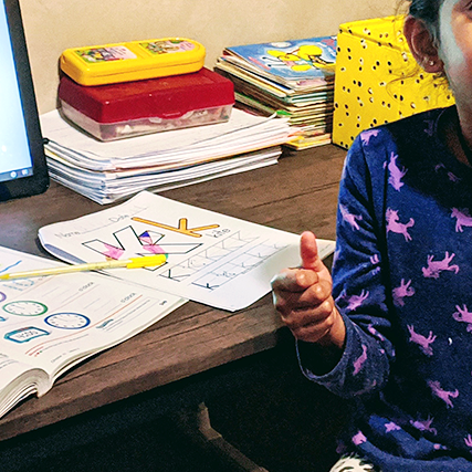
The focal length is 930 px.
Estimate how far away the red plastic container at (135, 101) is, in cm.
156.5
